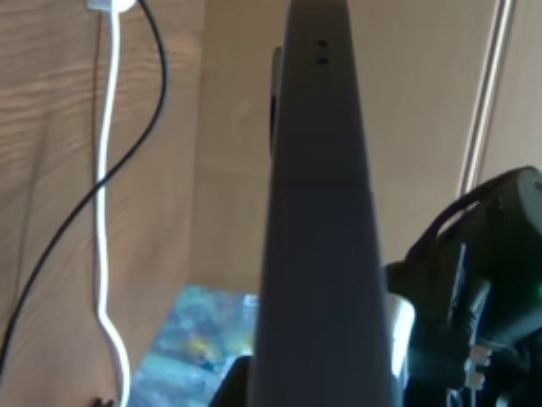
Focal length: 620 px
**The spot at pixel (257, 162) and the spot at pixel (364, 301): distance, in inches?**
Approx. 37 inches

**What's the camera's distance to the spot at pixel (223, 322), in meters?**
Approx. 1.11 meters

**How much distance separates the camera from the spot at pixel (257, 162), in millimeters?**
Approx. 1000 millimeters

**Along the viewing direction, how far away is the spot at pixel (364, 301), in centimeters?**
Approx. 7 centimeters

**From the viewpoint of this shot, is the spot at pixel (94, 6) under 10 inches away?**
Nope

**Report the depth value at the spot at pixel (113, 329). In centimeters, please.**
Approx. 68 centimeters

